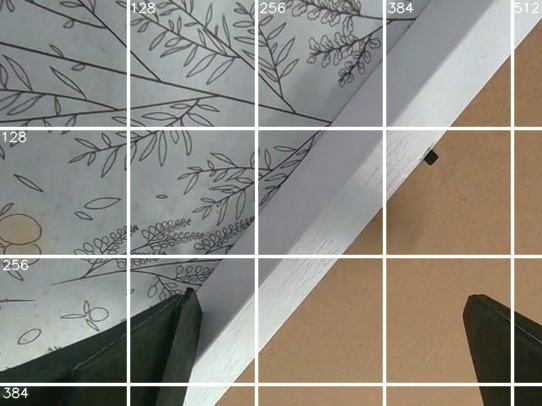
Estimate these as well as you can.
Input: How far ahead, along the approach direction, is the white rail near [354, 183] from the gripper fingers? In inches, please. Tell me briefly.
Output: The white rail near [354, 183]: 0.9 in.
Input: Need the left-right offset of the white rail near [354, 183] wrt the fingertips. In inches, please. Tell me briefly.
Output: Looks like 0.3 in to the right.
